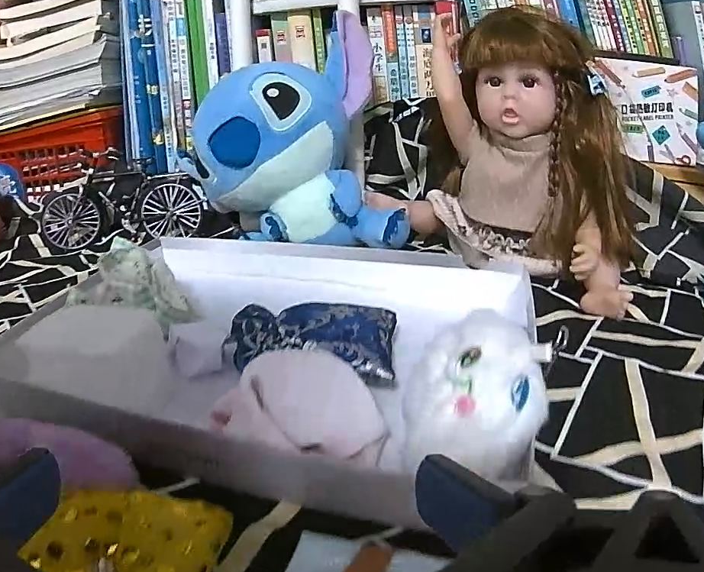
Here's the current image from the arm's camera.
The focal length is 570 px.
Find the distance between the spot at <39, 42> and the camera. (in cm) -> 52.2
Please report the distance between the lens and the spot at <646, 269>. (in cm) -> 45.1
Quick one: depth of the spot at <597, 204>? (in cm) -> 41.2
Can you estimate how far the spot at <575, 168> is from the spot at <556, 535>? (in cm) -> 38.8
